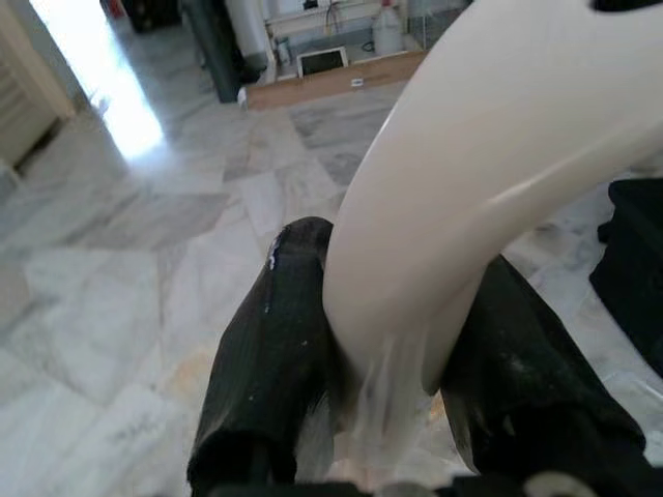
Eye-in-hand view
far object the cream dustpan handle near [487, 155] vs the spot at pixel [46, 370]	The spot at pixel [46, 370].
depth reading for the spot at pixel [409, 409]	75mm.
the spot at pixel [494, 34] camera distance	67mm.
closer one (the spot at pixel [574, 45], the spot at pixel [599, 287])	The spot at pixel [574, 45].
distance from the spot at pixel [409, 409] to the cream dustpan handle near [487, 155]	46mm.
